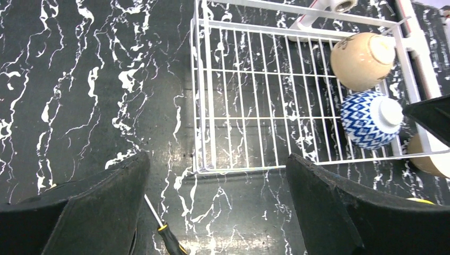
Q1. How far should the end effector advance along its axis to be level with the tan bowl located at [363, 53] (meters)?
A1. About 0.284 m

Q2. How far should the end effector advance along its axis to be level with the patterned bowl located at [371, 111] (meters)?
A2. About 0.196 m

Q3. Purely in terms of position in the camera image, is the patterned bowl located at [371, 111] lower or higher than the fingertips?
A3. Higher

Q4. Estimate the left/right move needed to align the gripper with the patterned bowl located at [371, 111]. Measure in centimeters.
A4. Right 26.5 cm

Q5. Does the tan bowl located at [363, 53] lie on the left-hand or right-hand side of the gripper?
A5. Right

